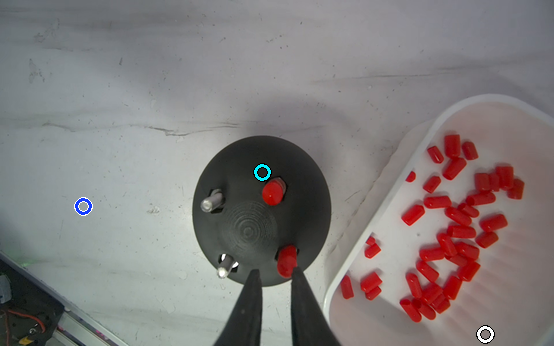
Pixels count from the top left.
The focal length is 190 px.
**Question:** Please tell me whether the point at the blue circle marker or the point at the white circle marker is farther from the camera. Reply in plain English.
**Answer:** Measured from the camera, the farther of the point at the blue circle marker and the point at the white circle marker is the point at the blue circle marker.

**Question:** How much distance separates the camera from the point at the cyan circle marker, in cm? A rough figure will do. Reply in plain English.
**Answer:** Along the camera's viewing axis, the point at the cyan circle marker is 13 centimetres out.

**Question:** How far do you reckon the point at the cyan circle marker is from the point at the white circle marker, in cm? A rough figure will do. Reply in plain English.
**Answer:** Taking depth into account, the point at the cyan circle marker and the point at the white circle marker are 26 centimetres apart.

